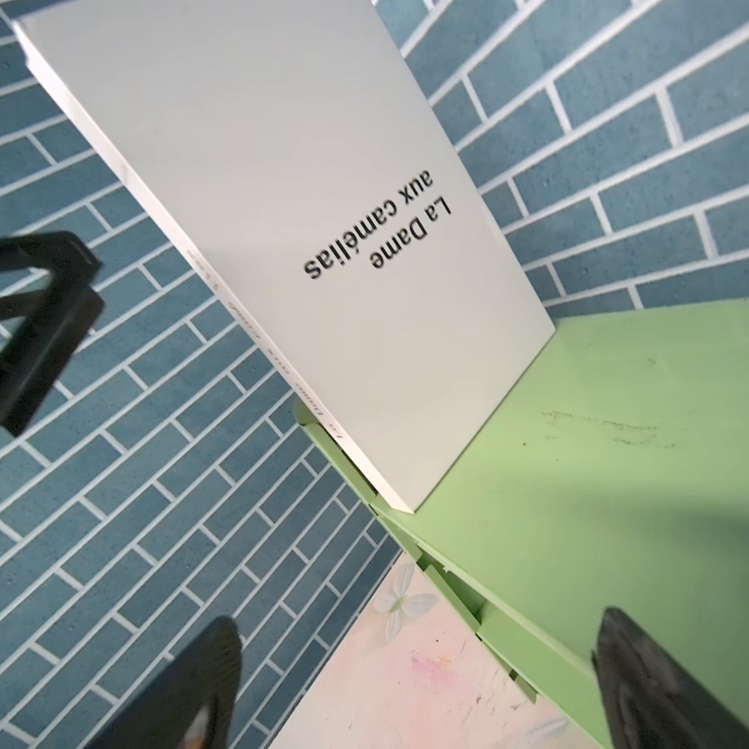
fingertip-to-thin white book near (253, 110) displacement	Left by 74 millimeters, up by 109 millimeters, forward by 179 millimeters
